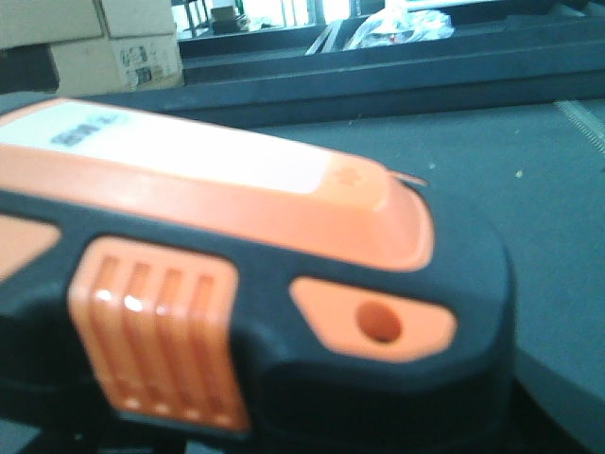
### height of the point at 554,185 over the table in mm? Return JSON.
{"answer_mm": 0}

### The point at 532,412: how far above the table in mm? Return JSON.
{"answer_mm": 195}

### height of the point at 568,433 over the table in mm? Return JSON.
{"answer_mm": 199}

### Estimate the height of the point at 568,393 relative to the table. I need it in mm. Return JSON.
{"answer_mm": 195}

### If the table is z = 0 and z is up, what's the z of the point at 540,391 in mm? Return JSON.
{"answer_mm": 197}

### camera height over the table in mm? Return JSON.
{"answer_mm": 267}

